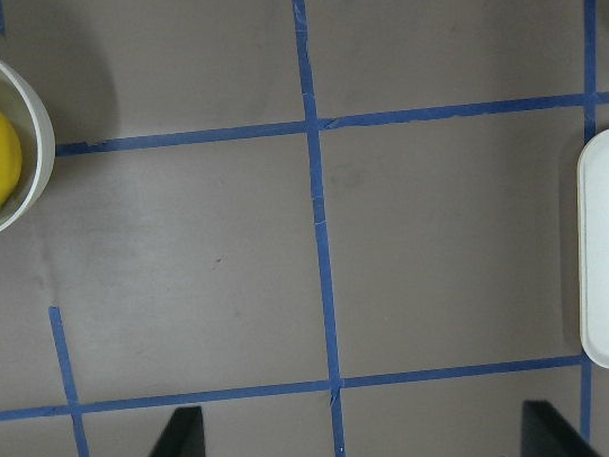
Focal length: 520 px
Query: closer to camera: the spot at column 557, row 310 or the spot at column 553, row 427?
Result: the spot at column 553, row 427
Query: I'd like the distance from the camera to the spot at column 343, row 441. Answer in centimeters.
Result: around 50.6 cm
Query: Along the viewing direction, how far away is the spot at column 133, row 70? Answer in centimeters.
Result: around 43.7 cm
